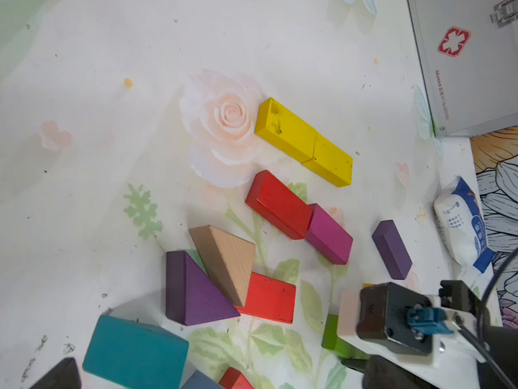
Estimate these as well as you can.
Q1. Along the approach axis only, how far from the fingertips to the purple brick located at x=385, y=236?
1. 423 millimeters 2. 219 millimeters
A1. 2

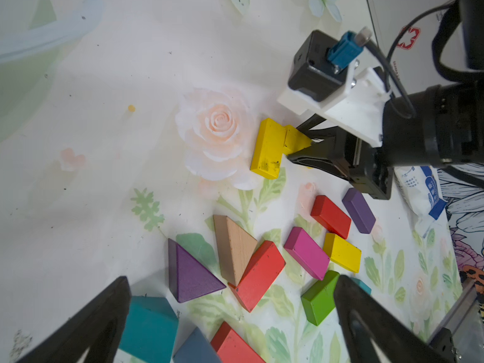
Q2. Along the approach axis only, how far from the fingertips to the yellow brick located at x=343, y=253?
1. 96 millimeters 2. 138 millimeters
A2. 2

